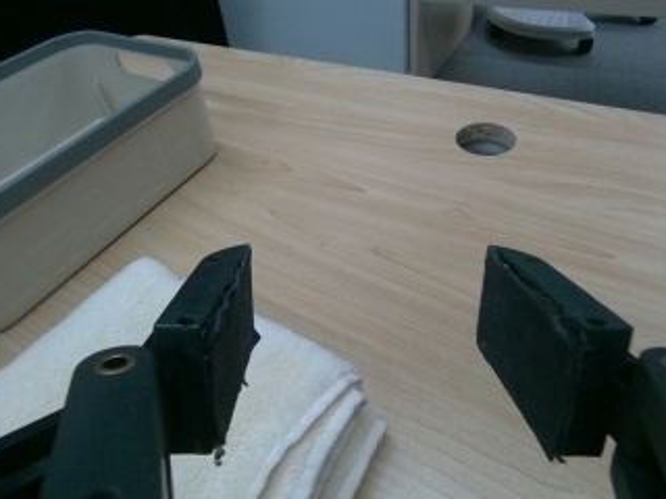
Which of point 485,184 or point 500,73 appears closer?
point 485,184

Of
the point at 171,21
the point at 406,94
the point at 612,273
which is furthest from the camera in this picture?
the point at 171,21

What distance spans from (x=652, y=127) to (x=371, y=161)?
0.231 meters

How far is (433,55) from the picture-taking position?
157.4 centimetres

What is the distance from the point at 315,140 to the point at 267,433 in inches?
11.34

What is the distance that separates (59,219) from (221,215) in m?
0.112

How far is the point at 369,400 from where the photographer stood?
0.239 m

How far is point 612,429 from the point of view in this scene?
70 mm

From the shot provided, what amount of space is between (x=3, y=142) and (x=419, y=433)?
0.444 metres

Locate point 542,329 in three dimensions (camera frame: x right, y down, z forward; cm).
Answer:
(3.5, 1.3, 7.6)

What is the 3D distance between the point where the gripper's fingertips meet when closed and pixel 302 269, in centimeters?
19.8

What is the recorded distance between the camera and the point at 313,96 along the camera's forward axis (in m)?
0.473

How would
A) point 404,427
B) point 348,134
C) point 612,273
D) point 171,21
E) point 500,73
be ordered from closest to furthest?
point 404,427 < point 612,273 < point 348,134 < point 171,21 < point 500,73

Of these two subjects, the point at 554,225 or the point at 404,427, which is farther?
the point at 554,225

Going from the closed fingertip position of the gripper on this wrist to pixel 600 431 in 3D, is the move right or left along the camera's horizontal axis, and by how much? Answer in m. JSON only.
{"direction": "right", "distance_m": 0.034}

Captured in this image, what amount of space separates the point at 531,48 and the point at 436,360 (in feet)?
5.839

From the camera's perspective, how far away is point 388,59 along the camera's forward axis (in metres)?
1.480

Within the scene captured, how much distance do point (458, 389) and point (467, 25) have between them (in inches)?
74.00

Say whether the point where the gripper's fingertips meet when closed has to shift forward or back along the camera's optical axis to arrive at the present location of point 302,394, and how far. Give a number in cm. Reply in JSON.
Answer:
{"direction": "forward", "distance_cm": 8.1}

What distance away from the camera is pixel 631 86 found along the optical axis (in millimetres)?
1429

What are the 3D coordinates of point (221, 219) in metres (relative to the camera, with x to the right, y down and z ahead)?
(-0.087, -0.024, 0.354)

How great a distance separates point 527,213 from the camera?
1.050 ft

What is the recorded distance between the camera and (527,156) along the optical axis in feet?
1.192

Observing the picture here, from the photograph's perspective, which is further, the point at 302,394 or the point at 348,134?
the point at 348,134

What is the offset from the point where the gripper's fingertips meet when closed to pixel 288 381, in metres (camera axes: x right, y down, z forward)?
(-0.027, 0.051, 0.086)

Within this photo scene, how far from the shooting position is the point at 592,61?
5.130 feet

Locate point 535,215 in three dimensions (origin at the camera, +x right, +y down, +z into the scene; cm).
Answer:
(14.2, -2.4, 31.8)
